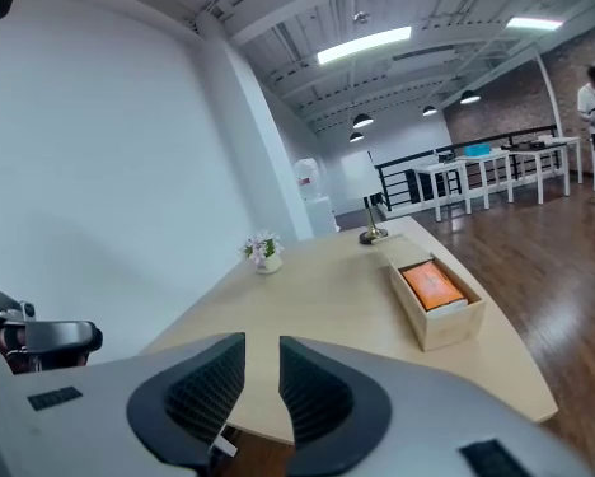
Which lies at the greater depth: the spot at [275, 179] or the spot at [218, 293]? Answer: spot at [275, 179]
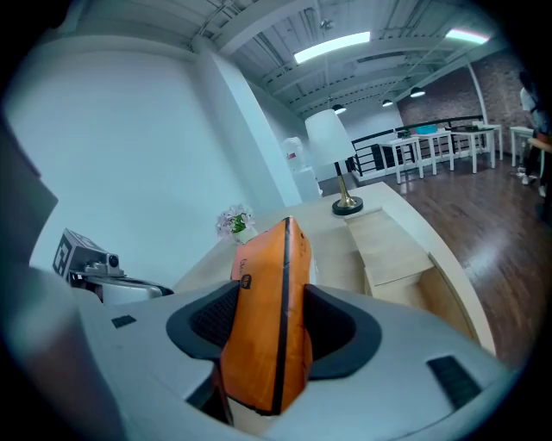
Which lies at the greater depth: the spot at [373, 278] or the spot at [249, 139]? Answer: spot at [249, 139]
